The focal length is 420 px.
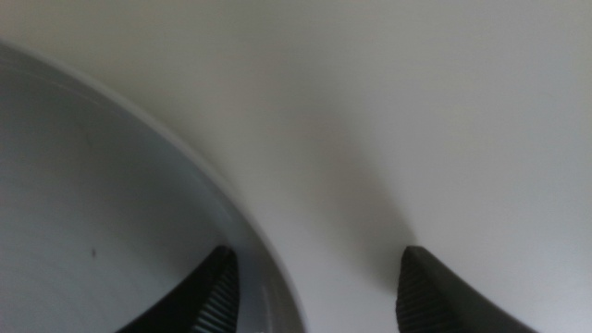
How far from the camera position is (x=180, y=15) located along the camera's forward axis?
105mm

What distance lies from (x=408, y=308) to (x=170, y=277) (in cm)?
6.7

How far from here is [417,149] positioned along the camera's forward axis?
112mm

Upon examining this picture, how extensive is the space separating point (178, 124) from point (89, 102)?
0.022 metres

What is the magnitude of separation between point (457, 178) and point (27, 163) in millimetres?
116

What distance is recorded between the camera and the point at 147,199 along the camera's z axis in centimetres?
11.4

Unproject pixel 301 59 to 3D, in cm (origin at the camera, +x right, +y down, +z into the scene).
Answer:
(0.1, -2.7, 10.7)

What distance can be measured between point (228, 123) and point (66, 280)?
6.9cm

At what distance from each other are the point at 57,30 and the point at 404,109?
0.292 feet

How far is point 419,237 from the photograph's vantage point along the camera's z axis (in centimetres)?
11.9

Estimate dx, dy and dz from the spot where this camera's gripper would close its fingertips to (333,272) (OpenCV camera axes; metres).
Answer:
(0.004, 0.000, 0.005)

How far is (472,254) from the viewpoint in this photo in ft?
0.390

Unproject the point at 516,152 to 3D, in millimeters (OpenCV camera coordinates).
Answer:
(58, -4, 110)

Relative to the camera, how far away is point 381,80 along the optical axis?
0.107 metres

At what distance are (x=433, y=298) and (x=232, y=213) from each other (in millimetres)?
55

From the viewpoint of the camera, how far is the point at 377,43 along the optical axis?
0.105 metres

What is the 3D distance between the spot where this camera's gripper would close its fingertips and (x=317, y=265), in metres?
0.005

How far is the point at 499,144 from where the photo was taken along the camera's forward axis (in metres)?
0.110

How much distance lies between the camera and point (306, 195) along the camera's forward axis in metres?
0.117

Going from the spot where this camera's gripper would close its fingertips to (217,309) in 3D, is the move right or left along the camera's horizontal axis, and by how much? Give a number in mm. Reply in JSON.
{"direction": "left", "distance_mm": 25}

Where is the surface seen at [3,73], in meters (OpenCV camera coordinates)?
(-0.073, -0.023, 0.104)
